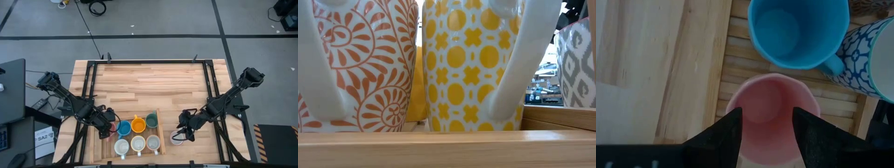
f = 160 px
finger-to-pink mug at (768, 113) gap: 4.7 inches.
